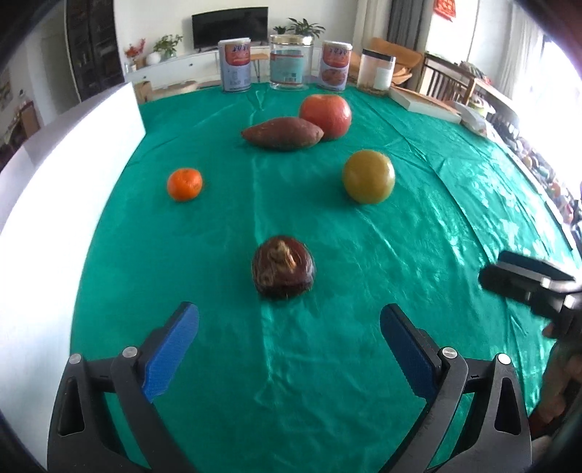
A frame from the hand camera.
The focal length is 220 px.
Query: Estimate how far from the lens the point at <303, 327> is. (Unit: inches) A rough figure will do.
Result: 5in
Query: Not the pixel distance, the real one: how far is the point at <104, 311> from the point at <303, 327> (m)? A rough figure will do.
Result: 0.15m
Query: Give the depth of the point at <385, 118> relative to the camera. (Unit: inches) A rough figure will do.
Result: 13in
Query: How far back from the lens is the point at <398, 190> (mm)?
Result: 215mm
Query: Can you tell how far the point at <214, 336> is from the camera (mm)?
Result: 126mm
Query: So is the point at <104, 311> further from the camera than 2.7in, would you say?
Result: Yes
